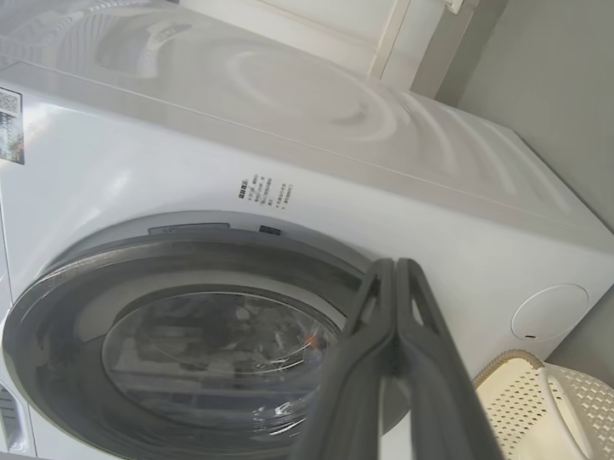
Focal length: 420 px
I need to know: is pixel <217, 184> over 200 mm from the camera?
Options: No | Yes
Yes
What's the camera's distance to pixel <233, 274>?
Options: 416 mm | 226 mm
416 mm
Estimate how far from the lens pixel <145, 430> is.
Options: 994 mm | 386 mm | 241 mm | 620 mm
620 mm
Need the closer of pixel <4, 11> and pixel <191, 137> to the camera.
Options: pixel <191, 137> | pixel <4, 11>
pixel <191, 137>
From where this photo was taken, how far away is pixel <180, 129>?
Options: 259 mm | 367 mm
367 mm
How far away does pixel <332, 272> sit from the point where this was shot?
Options: 396 mm | 133 mm | 229 mm
396 mm
